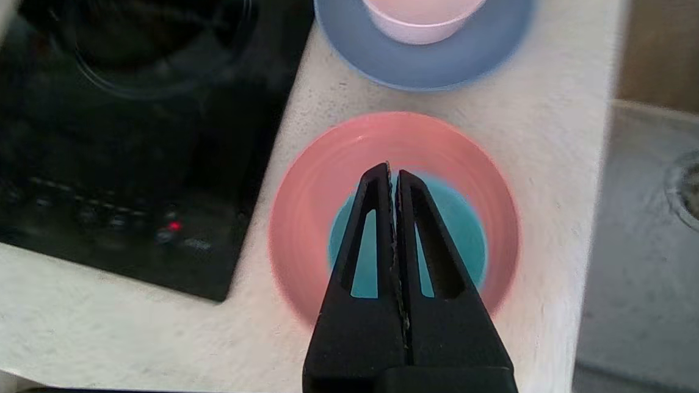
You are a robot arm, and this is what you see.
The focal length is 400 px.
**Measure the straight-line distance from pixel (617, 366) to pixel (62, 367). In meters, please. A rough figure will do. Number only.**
0.60

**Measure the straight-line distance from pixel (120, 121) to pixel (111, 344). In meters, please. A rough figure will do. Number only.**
0.20

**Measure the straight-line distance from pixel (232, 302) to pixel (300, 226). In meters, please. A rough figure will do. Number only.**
0.10

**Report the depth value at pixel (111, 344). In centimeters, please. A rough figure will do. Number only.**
34

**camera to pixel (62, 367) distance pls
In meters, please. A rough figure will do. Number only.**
0.34

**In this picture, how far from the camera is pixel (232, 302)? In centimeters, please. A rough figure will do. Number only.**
34

